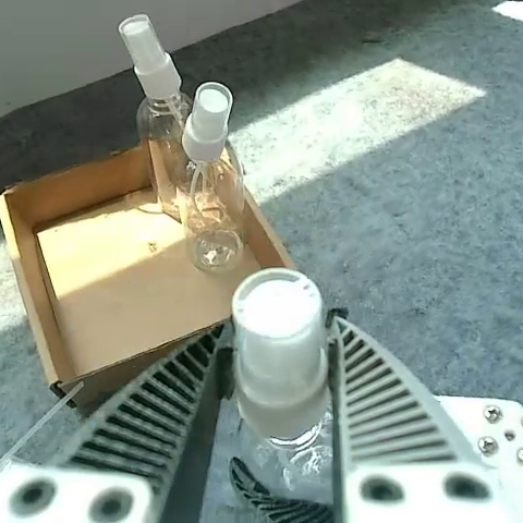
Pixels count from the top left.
Find the true width of the bottle at column 209, row 185. (Unit: cm) Number only. -> 3.9
Say the depth of the cardboard box at column 113, row 291. (Unit: cm) Number only. -> 33.5
how far apart the cardboard box at column 113, row 291 and the bottle at column 209, row 185
(Unit: cm) Number only. -> 10.7
From the camera, how far is the bottle at column 209, row 185 (cm)? Number only. -> 28.6
